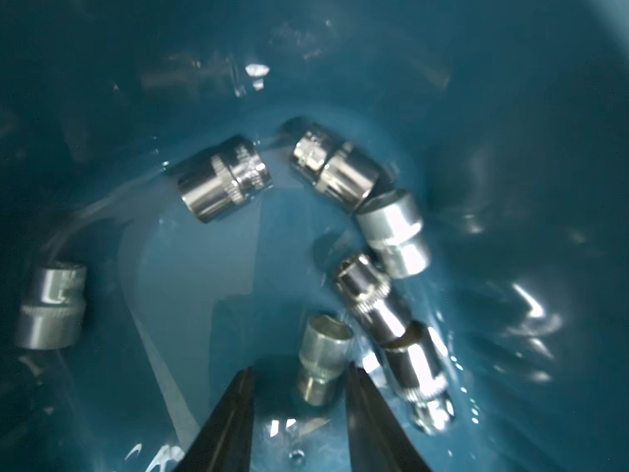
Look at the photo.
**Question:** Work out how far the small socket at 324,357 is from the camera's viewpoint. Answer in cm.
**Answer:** Approximately 8.9 cm.

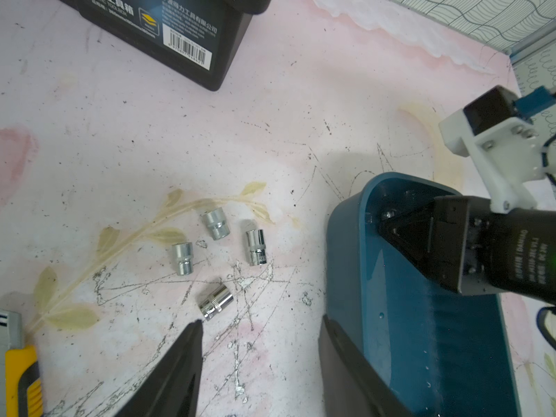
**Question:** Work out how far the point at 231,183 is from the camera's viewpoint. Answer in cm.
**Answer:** Approximately 22.4 cm.

